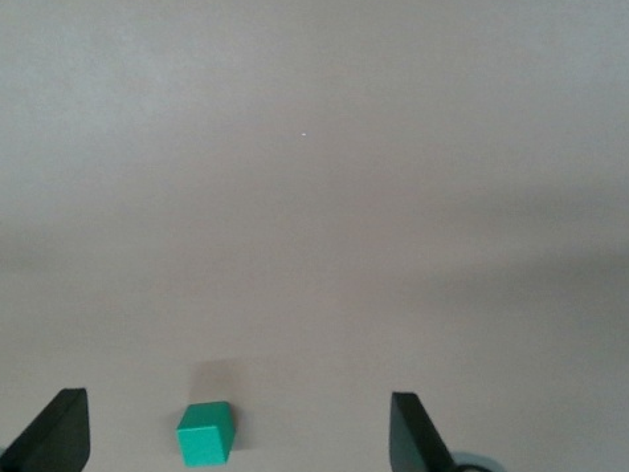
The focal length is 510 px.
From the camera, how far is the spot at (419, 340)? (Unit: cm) 57.7cm
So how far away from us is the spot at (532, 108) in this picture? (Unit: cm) 51.2cm
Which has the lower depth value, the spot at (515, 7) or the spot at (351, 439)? the spot at (515, 7)
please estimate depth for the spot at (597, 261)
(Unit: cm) 54.7cm
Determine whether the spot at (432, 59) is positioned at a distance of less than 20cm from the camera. no
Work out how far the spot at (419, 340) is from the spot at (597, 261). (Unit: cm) 20.0cm
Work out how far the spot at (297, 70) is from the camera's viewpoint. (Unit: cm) 51.1cm
